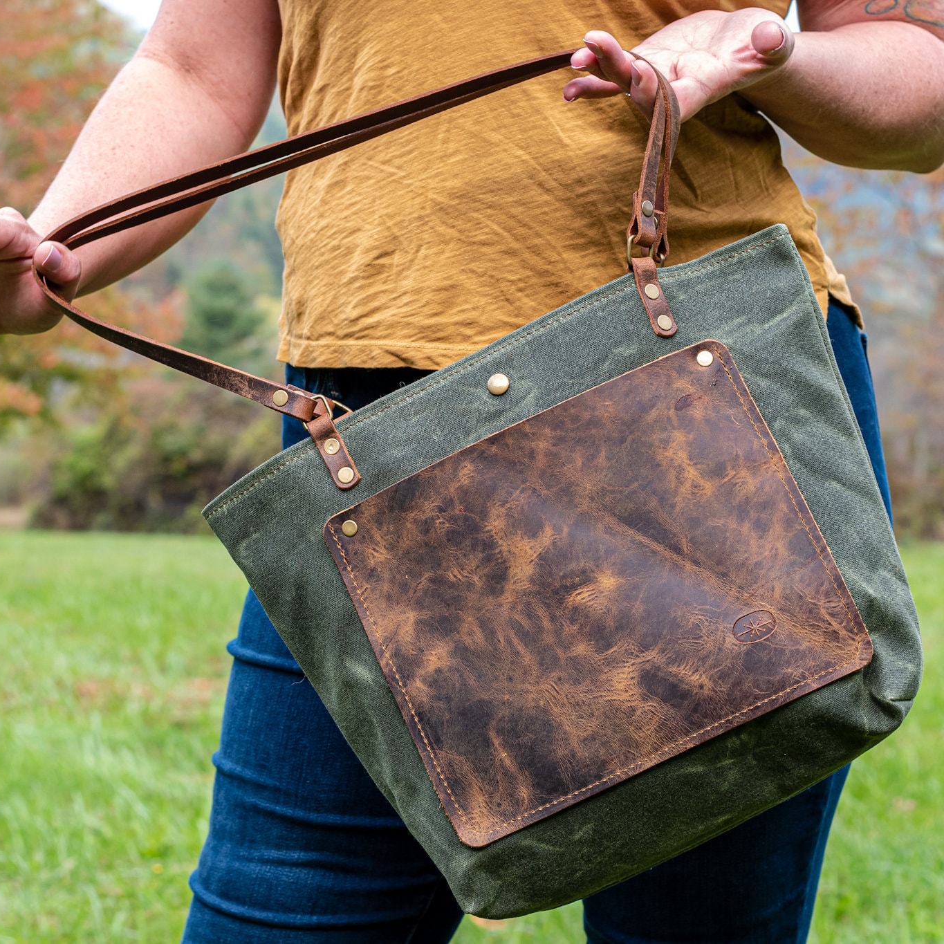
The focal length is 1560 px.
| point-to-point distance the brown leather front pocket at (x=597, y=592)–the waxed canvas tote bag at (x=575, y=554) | 24 millimeters |
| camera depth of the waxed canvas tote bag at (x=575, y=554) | 870 millimeters |
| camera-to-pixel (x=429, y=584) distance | 876 millimeters |
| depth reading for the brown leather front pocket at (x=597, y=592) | 865 millimeters |
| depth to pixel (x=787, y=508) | 864 millimeters |
